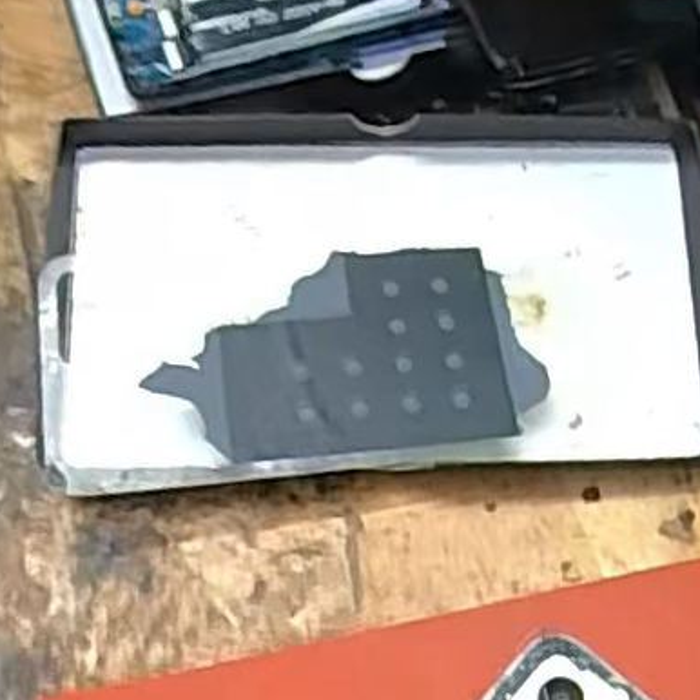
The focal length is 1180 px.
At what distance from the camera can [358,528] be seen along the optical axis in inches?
13.38

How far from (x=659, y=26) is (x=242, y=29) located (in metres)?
0.139

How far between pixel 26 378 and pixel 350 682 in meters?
0.138

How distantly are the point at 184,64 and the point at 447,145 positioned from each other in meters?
0.090

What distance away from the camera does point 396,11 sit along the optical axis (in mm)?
398

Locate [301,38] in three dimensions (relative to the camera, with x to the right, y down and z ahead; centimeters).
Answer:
(-1.5, -10.1, 39.3)

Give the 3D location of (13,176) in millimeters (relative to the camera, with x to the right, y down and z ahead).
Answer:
(-112, -58, 410)

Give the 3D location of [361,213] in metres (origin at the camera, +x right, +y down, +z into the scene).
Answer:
(0.004, -0.044, 0.381)

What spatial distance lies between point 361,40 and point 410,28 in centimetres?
1.7

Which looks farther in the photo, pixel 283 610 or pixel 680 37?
pixel 680 37

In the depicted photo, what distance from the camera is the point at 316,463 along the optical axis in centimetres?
32.9

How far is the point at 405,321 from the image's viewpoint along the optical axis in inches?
13.83

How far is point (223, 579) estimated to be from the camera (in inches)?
13.12

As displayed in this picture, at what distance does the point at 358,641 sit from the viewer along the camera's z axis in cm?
31.5

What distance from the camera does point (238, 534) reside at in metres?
0.340

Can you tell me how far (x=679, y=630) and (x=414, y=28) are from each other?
214mm

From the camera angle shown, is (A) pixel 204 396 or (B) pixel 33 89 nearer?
(A) pixel 204 396

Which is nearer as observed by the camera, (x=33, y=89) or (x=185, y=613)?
(x=185, y=613)

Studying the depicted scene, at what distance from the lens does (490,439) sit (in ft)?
1.096

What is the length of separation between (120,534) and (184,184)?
0.110 metres

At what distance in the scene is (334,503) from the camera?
344mm
